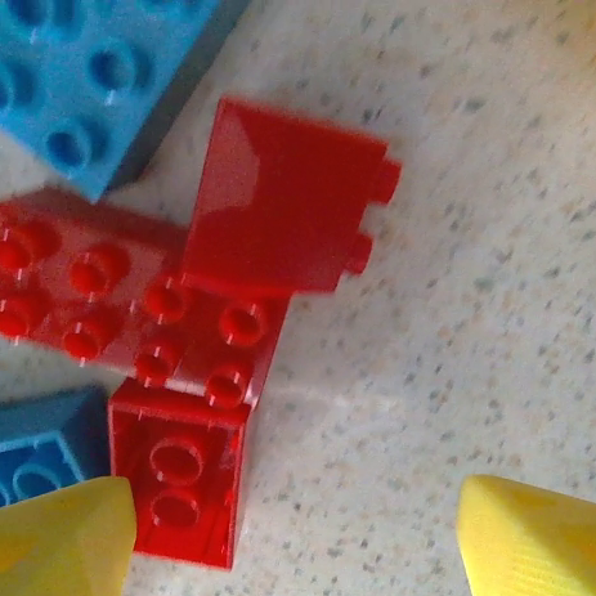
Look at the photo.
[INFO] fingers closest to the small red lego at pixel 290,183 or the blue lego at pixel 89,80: The small red lego.
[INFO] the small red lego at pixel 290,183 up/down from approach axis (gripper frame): Up 2.1 inches.
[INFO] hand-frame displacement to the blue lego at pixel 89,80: Left 1.4 inches, up 2.8 inches, forward 1.0 inches.
